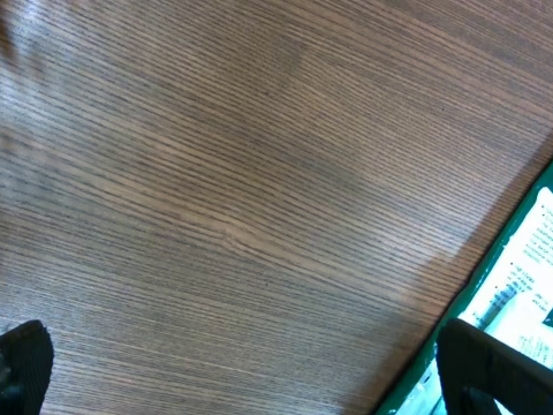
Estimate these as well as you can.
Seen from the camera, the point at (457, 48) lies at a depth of 19.4 cm.
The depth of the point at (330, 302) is 19.4 cm.
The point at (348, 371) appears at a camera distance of 20.3 cm.
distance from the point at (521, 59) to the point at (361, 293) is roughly 14.8 cm
